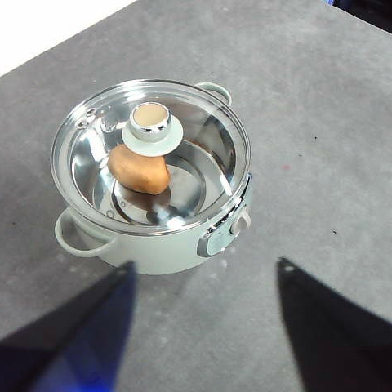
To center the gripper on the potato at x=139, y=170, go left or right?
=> Relative to the end effector, the potato at x=139, y=170 falls on the left.
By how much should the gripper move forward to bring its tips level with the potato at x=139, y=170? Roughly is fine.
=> The approach depth from the fingertips to the potato at x=139, y=170 is about 34 centimeters.
